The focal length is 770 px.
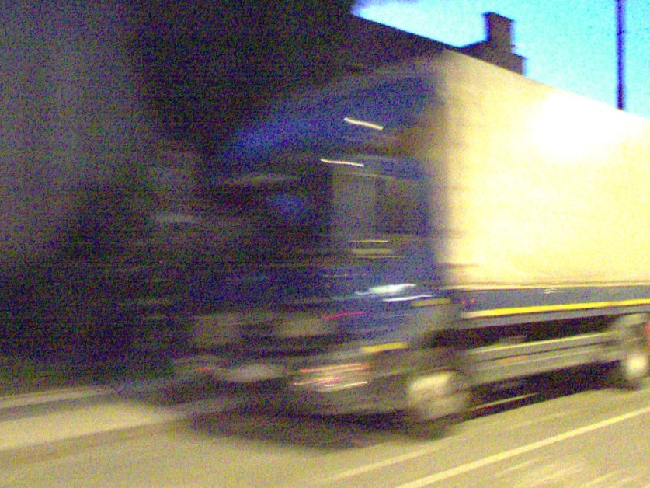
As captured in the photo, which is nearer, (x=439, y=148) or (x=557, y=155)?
(x=439, y=148)

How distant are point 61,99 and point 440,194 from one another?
9901mm

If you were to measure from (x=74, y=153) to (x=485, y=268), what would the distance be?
32.8 feet

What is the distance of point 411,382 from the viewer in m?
7.37

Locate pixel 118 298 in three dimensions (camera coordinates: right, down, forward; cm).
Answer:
(-362, 91, 1315)

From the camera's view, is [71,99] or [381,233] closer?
[381,233]

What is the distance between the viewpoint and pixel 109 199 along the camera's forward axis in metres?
14.7

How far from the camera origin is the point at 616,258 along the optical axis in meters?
10.4

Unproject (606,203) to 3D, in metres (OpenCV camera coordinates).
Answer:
(3.41, -0.47, 10.37)

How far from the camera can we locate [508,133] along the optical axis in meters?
8.51

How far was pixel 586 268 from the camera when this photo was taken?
32.1 ft

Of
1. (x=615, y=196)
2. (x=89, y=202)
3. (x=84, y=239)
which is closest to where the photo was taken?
(x=615, y=196)

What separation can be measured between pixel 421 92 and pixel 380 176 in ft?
3.37

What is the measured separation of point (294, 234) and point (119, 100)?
875cm

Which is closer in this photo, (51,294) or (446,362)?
(446,362)

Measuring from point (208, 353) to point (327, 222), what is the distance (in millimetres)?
2067

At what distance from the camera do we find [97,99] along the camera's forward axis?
1568cm

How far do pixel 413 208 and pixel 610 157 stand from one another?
3.89 metres

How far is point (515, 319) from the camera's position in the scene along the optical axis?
8.52 meters

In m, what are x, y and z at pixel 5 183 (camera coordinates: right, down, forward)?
(-6.09, -1.12, 14.01)

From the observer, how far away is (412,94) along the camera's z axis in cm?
760

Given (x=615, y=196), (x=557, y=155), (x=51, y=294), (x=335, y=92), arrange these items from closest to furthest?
(x=335, y=92), (x=557, y=155), (x=615, y=196), (x=51, y=294)

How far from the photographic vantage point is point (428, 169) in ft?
25.4
